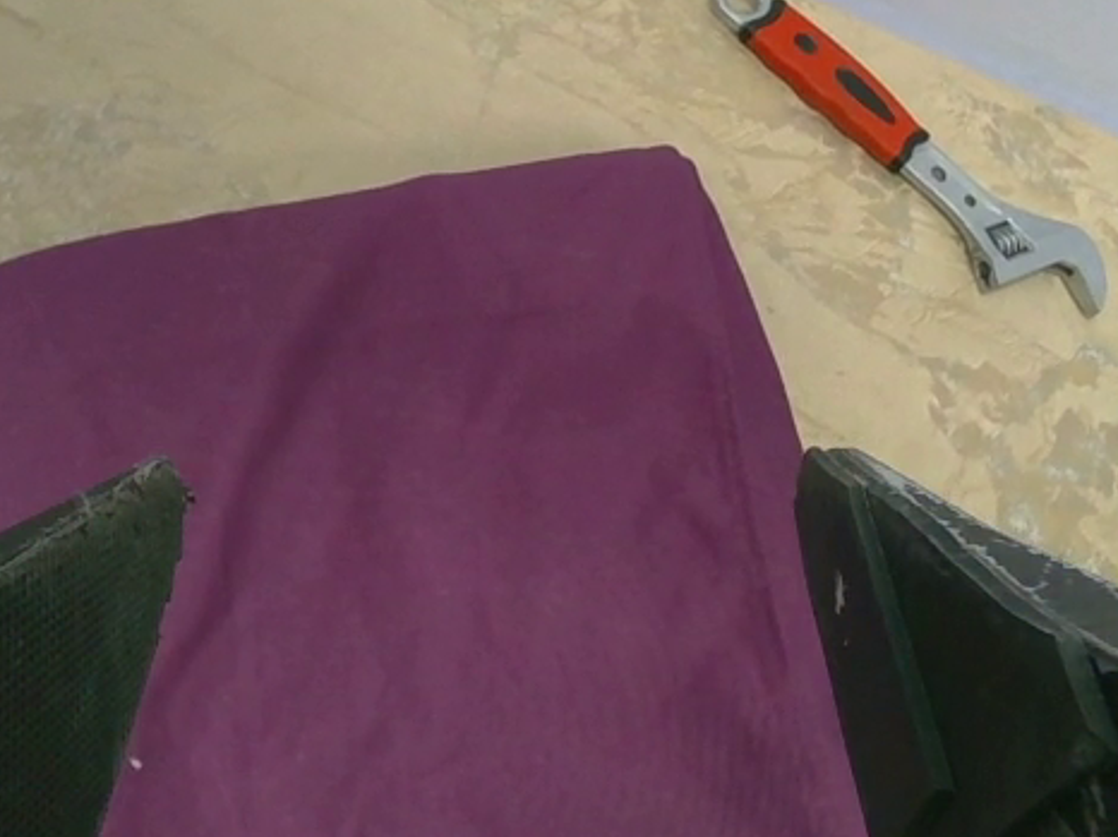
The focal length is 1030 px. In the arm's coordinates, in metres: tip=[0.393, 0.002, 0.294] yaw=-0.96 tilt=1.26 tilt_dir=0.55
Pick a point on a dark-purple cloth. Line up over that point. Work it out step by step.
Dark-purple cloth: pixel (442, 368)
Going straight down, the gripper lands at: (397, 631)
Offset right in the image ≈ 0.010 m
Offset up in the image ≈ 0.091 m
Image right, in the arm's axes = (cos(yaw), sin(yaw)) = (cos(-0.96), sin(-0.96)) = (0.574, -0.819)
Image up, in the arm's axes = (-sin(yaw), cos(yaw)) = (0.819, 0.574)
Move = offset right * image right + offset up * image up = 0.010 * (0.574, -0.819) + 0.091 * (0.819, 0.574) = (0.080, 0.044) m
New position = tip + move = (0.393, 0.002) + (0.080, 0.044) = (0.473, 0.046) m
Length of the move = sqrt(0.080^2 + 0.044^2) = 0.091 m
Lined up before moving (within 0.02 m)? 0.091 >= 0.02, so no
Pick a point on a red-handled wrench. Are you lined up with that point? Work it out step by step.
Red-handled wrench: pixel (1020, 243)
Going straight down, the gripper lands at: (397, 631)
Offset right in the image ≈ 0.302 m
Offset up in the image ≈ 0.200 m
Image right, in the arm's axes = (cos(yaw), sin(yaw)) = (cos(-0.96), sin(-0.96)) = (0.574, -0.819)
Image up, in the arm's axes = (-sin(yaw), cos(yaw)) = (0.819, 0.574)
Move = offset right * image right + offset up * image up = 0.302 * (0.574, -0.819) + 0.200 * (0.819, 0.574) = (0.337, -0.133) m
New position = tip + move = (0.393, 0.002) + (0.337, -0.133) = (0.730, -0.131) m
Length of the move = sqrt(0.337^2 + (-0.133)^2) = 0.362 m
Lined up (within 0.02 m)? 0.362 >= 0.02, so no
